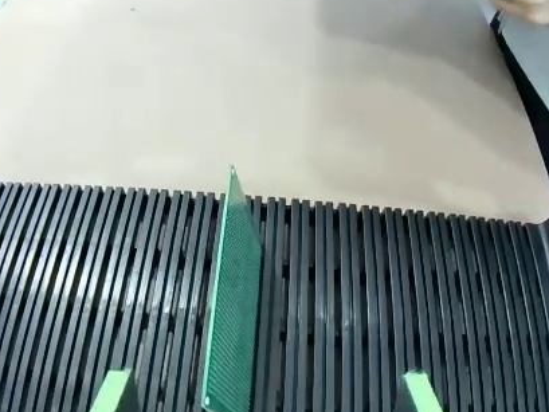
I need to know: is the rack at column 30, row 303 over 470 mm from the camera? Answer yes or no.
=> No
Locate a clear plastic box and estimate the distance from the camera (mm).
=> I don't see the clear plastic box anywhere in the frame.
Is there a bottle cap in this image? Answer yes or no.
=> No
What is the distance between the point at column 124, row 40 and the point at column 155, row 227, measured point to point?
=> 248 mm
